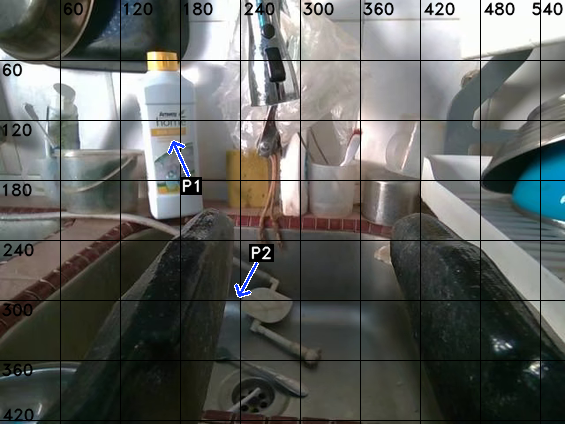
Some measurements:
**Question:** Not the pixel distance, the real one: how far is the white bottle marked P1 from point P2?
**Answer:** Around 25.0 centimetres

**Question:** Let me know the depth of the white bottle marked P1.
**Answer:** Around 49.6 centimetres

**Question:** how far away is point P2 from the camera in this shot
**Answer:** Around 55.3 centimetres

